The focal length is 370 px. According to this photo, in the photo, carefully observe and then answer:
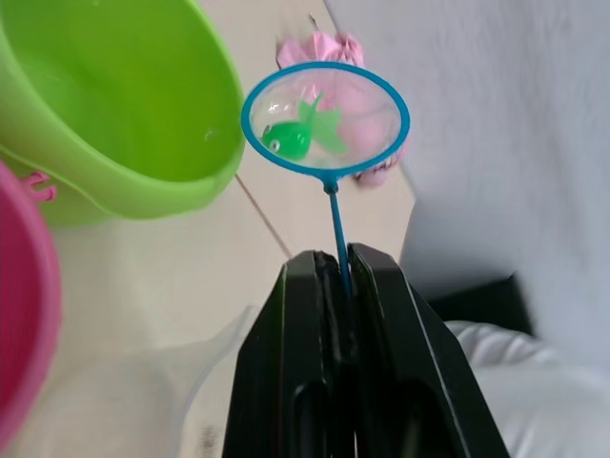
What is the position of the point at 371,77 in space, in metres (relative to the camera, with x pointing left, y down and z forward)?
(-0.034, -0.077, 0.191)

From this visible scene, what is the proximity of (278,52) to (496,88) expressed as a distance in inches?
15.22

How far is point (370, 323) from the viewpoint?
65 millimetres

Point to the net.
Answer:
(325, 118)

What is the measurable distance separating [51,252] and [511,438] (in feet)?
1.939

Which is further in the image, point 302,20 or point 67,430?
point 302,20

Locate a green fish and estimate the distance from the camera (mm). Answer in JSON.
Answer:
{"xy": [303, 134], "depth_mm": 174}

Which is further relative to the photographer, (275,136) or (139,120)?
(139,120)

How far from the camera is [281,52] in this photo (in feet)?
1.518

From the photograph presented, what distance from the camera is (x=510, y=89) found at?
61.1 cm

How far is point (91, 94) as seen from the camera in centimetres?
22.2

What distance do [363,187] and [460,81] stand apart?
26.0 cm

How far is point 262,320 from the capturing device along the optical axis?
6.8cm

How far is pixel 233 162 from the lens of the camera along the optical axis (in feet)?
0.595

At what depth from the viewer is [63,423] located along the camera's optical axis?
191 millimetres

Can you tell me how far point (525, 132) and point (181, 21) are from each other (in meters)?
0.641

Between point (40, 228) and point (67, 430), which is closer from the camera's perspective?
point (40, 228)

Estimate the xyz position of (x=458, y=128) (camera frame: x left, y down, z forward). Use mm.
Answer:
(-283, -180, 676)

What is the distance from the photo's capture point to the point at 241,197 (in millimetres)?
346
